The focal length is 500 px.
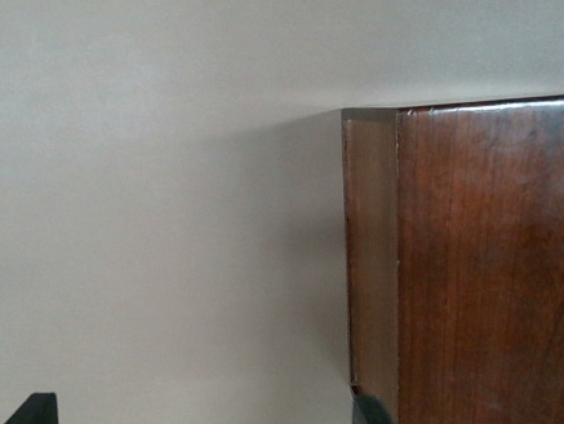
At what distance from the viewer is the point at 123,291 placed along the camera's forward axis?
59.4 cm

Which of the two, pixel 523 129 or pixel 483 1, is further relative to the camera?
pixel 483 1

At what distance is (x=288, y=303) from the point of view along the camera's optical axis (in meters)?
0.612

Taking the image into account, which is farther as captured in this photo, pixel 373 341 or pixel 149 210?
pixel 149 210

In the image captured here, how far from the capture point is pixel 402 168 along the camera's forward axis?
374mm

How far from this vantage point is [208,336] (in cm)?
61.3

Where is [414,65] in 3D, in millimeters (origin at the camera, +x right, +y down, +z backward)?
(144, -160, -567)

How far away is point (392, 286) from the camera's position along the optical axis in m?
0.405

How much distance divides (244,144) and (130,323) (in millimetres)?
262

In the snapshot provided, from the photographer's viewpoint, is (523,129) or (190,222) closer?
(523,129)

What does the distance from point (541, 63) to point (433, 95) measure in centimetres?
12.0

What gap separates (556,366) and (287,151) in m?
0.330

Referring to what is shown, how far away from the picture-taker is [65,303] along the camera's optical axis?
23.31 inches

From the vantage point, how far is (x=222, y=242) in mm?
592

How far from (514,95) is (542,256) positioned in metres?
0.255

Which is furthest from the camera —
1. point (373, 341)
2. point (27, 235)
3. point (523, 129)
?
point (27, 235)

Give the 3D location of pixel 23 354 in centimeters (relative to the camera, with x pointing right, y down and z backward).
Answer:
(-32.9, 18.2, -60.1)

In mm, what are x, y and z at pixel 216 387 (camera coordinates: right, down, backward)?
(-85, 224, -628)

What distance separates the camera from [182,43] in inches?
21.44

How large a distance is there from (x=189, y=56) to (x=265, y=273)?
0.864ft

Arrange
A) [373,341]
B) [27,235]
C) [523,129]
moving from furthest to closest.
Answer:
[27,235], [373,341], [523,129]

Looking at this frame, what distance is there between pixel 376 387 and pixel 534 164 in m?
0.249

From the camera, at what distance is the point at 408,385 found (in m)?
0.408
